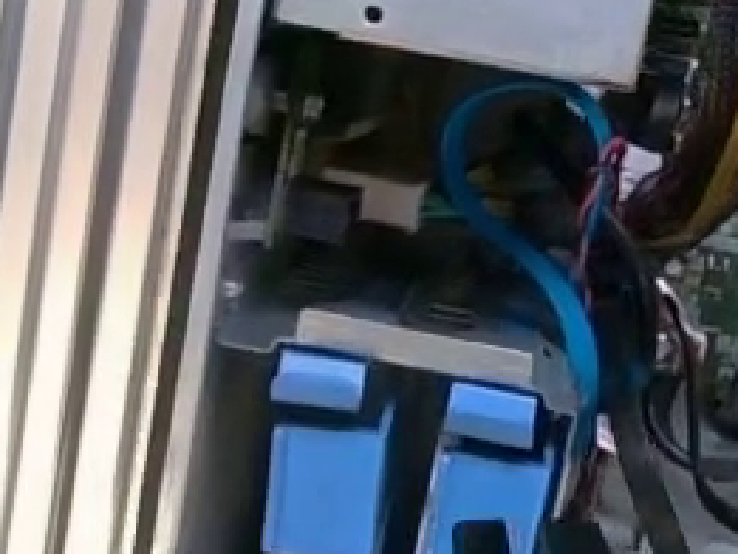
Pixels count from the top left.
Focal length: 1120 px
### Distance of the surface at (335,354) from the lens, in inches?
8.4in.

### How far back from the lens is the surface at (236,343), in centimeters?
21.2cm.

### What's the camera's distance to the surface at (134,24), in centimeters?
36.3cm.

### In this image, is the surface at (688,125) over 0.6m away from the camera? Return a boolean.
False

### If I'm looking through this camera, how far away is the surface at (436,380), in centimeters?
21.8cm.

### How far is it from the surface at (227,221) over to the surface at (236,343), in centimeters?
2.6cm.

